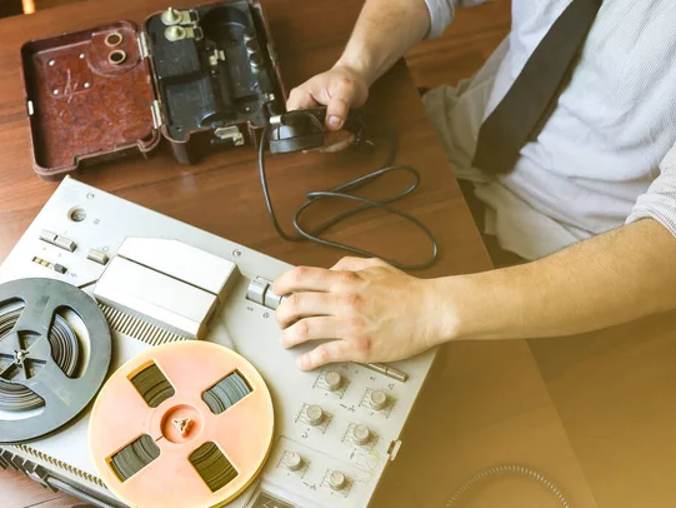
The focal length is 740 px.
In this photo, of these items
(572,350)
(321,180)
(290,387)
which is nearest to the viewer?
(290,387)

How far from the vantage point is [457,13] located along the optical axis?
6.66ft

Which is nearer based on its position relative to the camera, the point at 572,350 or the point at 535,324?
the point at 535,324

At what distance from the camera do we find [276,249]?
99 cm

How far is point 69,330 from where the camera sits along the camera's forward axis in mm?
812

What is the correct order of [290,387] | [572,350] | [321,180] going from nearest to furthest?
[290,387] < [321,180] < [572,350]

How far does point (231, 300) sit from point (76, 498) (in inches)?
11.0

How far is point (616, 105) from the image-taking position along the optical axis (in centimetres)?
98

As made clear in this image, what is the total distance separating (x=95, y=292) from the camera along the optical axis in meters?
0.82

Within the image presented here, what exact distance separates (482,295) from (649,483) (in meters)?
0.78

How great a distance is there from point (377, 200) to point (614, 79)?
35 centimetres

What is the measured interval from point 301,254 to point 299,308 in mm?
181

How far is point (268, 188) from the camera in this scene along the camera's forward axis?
1.04 m

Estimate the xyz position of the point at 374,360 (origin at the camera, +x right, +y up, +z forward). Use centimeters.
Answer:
(4, -12, 80)

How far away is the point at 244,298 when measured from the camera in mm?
842

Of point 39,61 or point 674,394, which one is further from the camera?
point 674,394

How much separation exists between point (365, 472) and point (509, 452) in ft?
0.72

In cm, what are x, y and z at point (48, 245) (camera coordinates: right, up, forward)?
(-34, 1, 87)

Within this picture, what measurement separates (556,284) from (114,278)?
1.65 feet

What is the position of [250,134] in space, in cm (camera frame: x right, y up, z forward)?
(-12, 17, 104)

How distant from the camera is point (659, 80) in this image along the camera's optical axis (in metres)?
0.93

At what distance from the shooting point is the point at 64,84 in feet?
3.57

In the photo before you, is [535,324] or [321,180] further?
[321,180]
